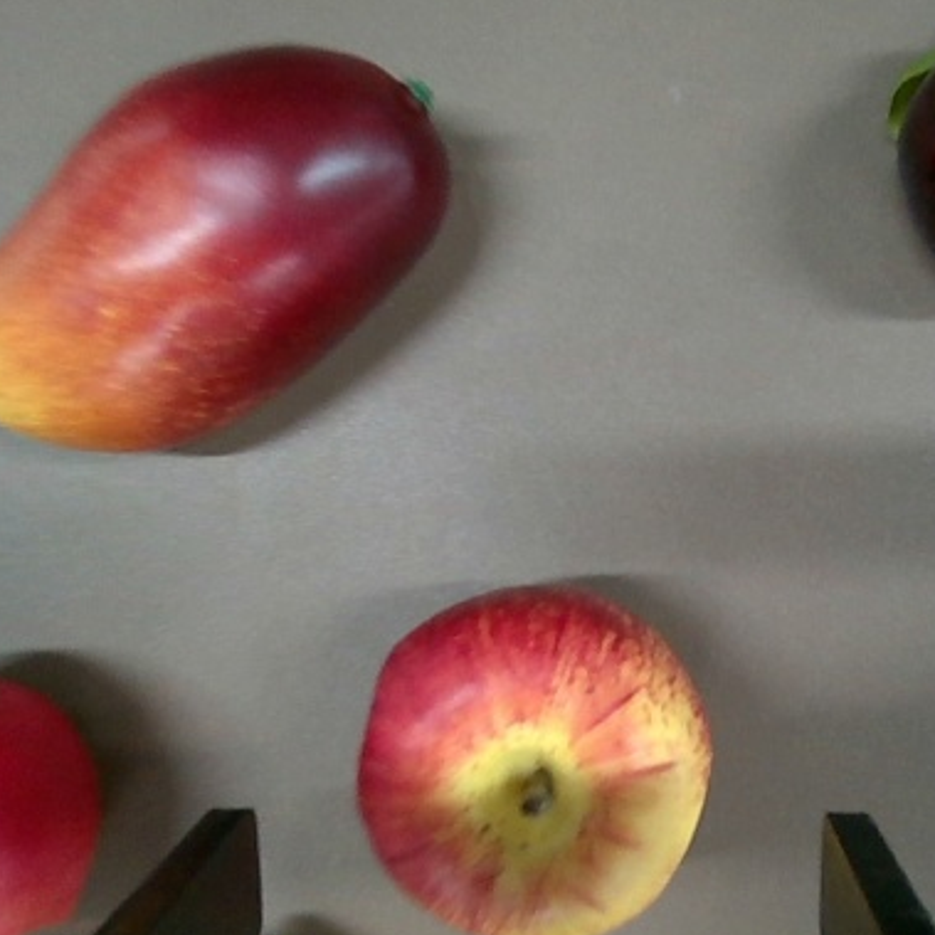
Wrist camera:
1. Along the tool's pointing axis, how far past the tip is the apple @ (536,761), in m? No need to be exact. Digits only.
0.02
2. What move in the plane at right angles to the fingers makes the tool tip face the apple @ (536,761) head-on, in m? No need to be exact. Digits only. Positive means right and down.
+0.00, -0.01
